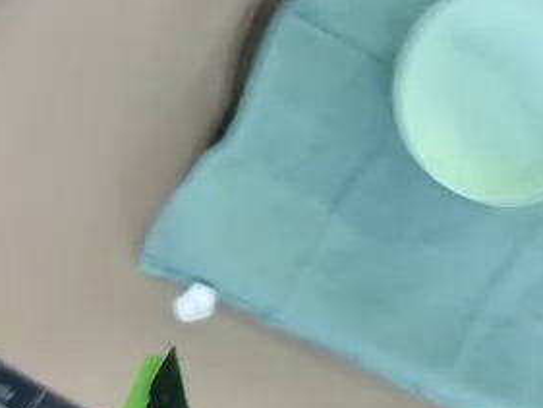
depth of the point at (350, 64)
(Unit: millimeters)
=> 368 millimeters.
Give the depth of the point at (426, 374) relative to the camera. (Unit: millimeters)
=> 417 millimeters.
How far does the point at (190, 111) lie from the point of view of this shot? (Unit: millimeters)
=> 395 millimeters.
